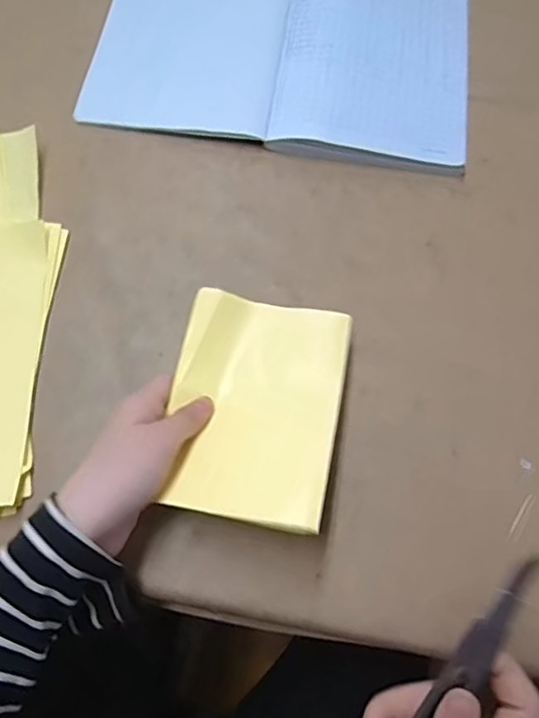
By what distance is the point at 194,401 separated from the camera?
1.278ft

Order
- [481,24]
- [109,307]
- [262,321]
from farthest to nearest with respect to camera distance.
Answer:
1. [481,24]
2. [109,307]
3. [262,321]

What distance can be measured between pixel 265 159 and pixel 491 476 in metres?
0.309

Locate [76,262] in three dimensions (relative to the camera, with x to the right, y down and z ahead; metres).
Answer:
(-0.152, -0.076, 0.458)

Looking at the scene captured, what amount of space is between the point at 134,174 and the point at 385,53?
25.7cm

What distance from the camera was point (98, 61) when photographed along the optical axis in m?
0.528

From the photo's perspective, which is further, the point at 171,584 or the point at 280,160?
the point at 280,160

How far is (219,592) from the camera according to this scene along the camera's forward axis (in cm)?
37.4

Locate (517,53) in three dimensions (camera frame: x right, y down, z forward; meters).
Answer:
(0.228, -0.281, 0.561)

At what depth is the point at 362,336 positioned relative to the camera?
45.1cm

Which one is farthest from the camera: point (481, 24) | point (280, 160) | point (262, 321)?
point (481, 24)

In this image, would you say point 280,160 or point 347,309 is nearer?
point 347,309

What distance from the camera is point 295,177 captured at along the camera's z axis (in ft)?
1.648

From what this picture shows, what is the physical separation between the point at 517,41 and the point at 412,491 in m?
0.440

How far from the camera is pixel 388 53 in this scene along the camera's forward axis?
54.9 centimetres

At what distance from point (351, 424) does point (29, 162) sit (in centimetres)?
33.2

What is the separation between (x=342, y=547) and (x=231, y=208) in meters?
0.277

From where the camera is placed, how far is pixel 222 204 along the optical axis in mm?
486

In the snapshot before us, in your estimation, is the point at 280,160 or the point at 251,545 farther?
the point at 280,160

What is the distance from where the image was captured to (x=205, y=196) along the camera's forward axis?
48.9cm

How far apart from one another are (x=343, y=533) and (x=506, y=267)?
9.79 inches

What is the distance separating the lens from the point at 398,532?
394mm

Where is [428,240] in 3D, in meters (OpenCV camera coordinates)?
(0.128, -0.096, 0.487)
